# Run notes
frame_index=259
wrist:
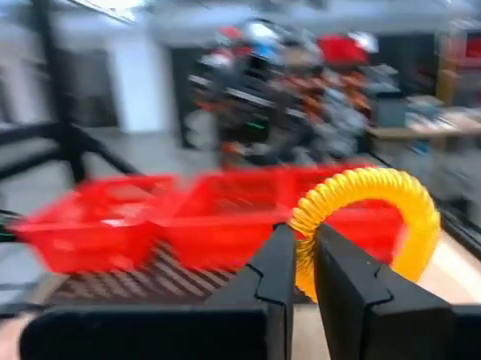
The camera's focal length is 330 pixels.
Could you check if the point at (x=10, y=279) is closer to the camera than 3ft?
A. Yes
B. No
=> B
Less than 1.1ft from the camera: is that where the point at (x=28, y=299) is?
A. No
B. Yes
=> A
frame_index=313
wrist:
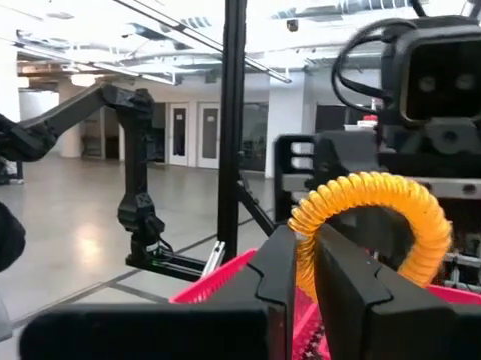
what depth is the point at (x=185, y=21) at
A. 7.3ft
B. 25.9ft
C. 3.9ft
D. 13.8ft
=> D
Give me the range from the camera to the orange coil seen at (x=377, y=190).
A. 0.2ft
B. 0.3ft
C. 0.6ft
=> B
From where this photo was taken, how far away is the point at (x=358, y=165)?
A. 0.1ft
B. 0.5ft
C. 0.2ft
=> B
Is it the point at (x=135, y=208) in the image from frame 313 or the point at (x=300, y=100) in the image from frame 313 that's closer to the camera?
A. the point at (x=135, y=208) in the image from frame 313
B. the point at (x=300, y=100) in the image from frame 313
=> A
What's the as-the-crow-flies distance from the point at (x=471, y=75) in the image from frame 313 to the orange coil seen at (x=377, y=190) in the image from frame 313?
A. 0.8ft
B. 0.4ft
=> B
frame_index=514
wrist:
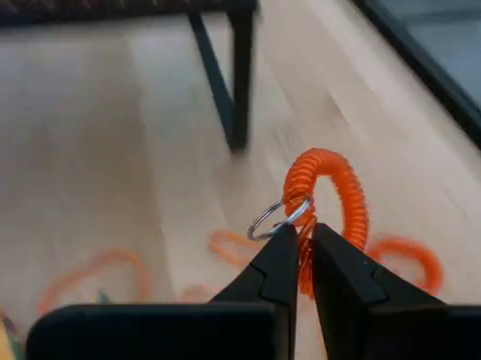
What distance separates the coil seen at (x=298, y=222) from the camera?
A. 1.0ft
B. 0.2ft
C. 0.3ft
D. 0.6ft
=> C
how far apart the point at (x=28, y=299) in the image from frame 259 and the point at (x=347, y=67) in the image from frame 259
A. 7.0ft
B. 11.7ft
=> A
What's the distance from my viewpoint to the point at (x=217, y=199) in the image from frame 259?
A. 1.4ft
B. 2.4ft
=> A
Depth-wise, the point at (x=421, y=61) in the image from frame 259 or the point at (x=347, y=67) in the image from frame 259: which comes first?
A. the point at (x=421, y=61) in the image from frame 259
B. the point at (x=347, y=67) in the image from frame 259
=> B
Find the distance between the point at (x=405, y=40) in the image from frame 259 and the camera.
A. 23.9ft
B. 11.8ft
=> B
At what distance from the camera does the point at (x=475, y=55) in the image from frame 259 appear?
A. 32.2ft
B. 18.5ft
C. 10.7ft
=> C
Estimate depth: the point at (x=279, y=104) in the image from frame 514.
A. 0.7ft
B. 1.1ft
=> B
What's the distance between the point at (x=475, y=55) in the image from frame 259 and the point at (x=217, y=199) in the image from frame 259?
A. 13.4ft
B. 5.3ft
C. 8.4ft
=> A
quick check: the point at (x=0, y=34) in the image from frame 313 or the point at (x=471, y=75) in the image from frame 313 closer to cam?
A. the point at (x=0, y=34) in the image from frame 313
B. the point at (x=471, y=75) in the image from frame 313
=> B
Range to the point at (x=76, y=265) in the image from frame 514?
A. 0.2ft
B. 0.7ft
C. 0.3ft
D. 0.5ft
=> B
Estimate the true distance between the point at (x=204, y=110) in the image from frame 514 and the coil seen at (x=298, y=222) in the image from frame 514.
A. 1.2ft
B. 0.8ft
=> B
